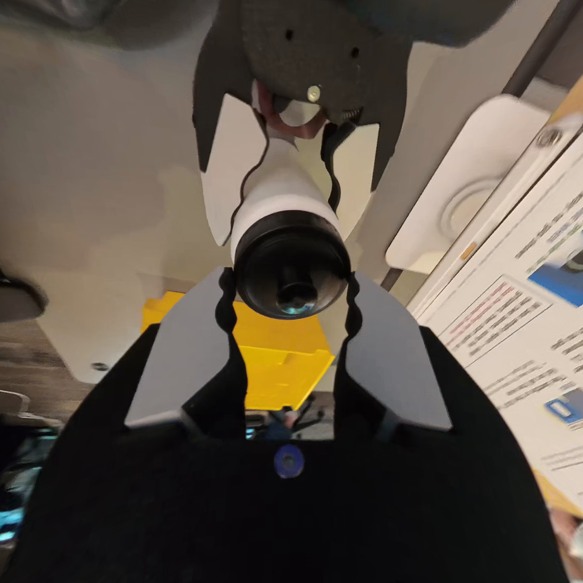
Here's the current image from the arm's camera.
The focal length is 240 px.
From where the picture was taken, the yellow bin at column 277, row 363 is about 57.2 cm away.
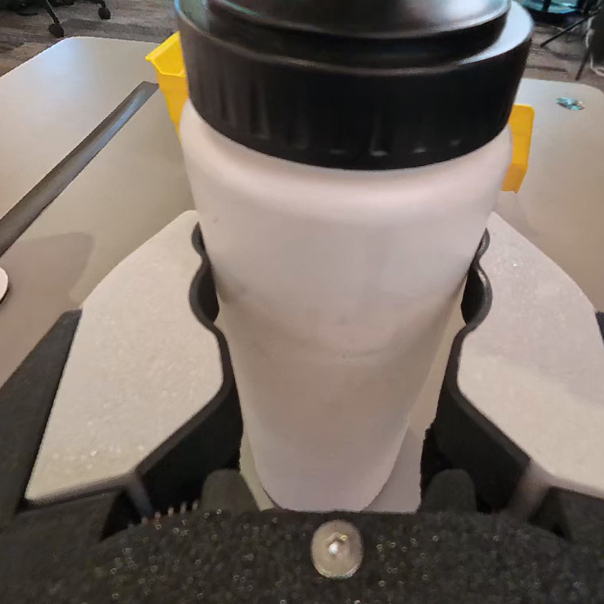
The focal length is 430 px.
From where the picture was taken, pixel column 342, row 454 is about 14.8 cm away.
